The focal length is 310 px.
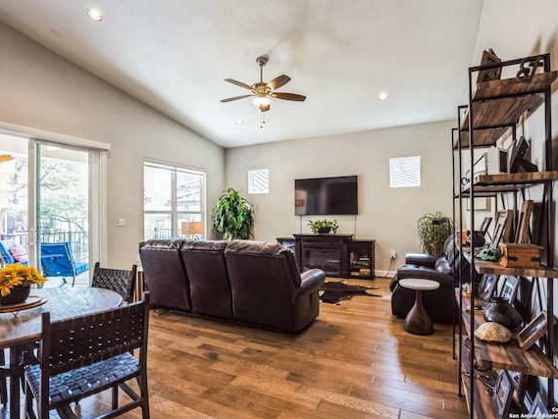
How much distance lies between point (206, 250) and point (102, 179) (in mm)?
2601

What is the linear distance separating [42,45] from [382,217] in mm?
5937

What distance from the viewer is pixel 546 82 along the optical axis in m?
1.43

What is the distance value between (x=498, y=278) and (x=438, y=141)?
4.13 metres

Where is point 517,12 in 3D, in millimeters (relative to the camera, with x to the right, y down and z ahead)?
(1536, -1269, 1978)

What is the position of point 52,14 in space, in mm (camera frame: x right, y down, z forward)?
(-2540, -2189, 3459)

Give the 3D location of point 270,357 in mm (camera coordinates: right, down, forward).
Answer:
(-75, 1290, 2680)

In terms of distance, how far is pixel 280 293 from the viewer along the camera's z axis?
306 centimetres

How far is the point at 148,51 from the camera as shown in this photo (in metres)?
3.99

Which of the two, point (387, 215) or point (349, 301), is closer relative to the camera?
point (349, 301)

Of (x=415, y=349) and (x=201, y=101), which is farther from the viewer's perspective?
(x=201, y=101)

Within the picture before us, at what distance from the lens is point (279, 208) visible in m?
7.01

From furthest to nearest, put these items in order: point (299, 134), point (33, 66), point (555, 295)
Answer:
1. point (299, 134)
2. point (33, 66)
3. point (555, 295)

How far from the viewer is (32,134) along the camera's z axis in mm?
3876

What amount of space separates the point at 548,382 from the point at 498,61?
65.0 inches

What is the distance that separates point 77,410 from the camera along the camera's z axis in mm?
2005

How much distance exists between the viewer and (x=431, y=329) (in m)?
3.15

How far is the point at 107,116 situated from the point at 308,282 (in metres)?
4.05

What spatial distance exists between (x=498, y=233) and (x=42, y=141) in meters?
5.11

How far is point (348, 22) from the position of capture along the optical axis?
3266mm

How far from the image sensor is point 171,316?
376 centimetres

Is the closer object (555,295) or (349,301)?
(555,295)

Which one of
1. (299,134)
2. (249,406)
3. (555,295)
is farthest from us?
(299,134)
